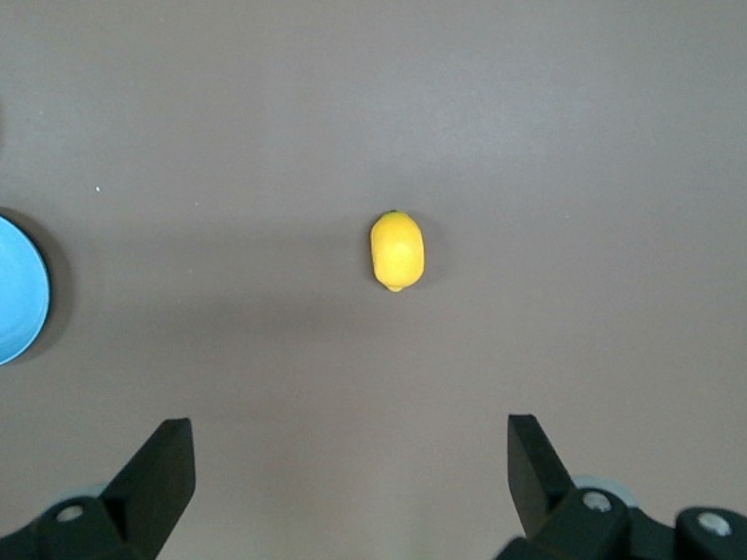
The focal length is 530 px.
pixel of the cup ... cup not visible
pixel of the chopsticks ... chopsticks not found
the lemon at (x=396, y=248) left/right from fingers ... 1.0 inches to the right
